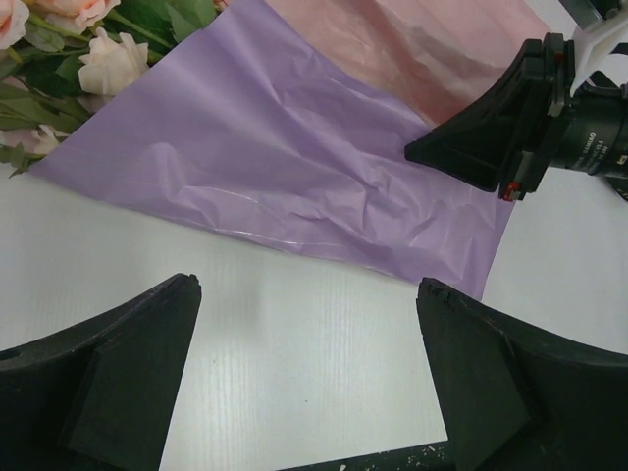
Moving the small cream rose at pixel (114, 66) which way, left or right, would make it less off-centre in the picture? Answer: right
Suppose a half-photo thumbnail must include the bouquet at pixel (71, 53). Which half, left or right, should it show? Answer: left
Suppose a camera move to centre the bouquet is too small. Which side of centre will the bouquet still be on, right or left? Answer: left
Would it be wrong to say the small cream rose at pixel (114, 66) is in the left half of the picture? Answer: no
